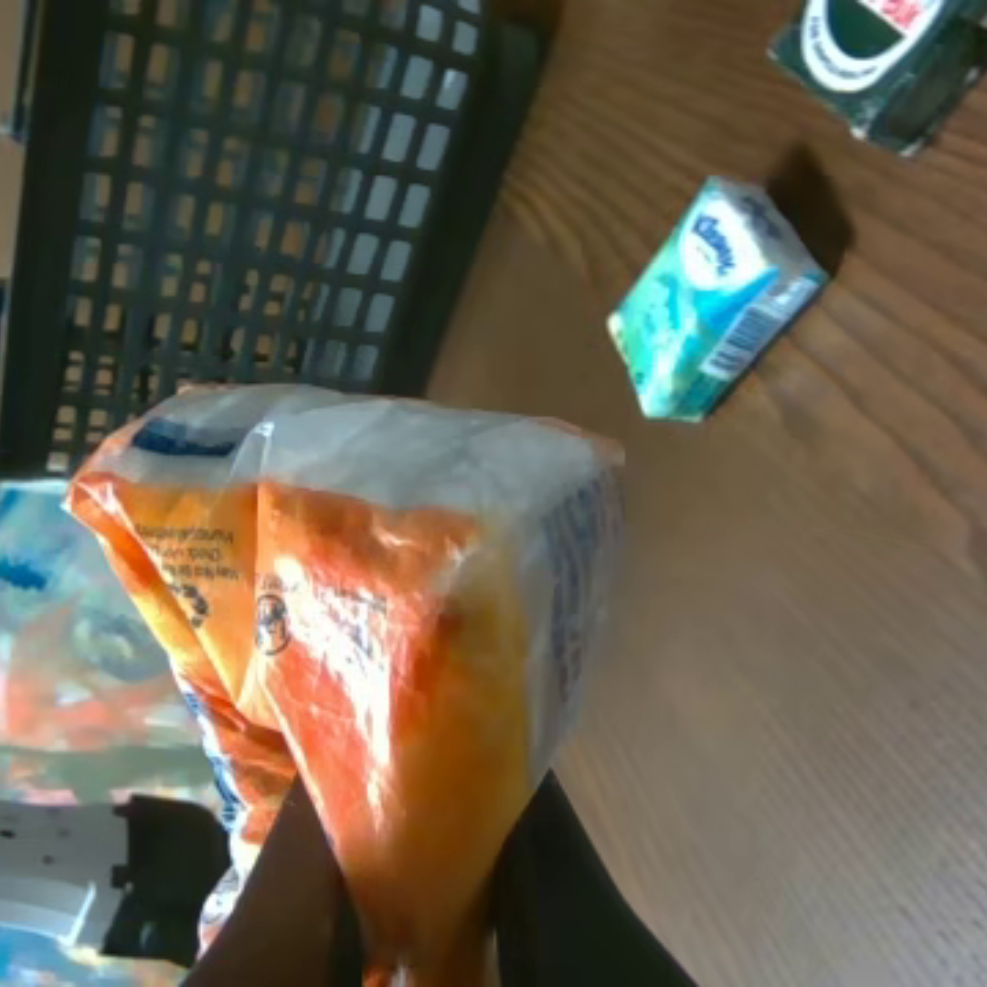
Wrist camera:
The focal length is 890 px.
Prompt: If the robot turned its wrist camera as little as possible so that the white-and-green Kleenex tissue pack ended up dead centre, would it turn left or right?
Response: right

Prompt: Taking min over x of the image's centre point and the grey slatted basket near <270, 138>, which would be picked, the centre or the object?
Response: the object

Prompt: Splitting the image down the middle and listing items per half, on which half's list, left or right, does the grey slatted basket near <270, 138> appear?
Response: left

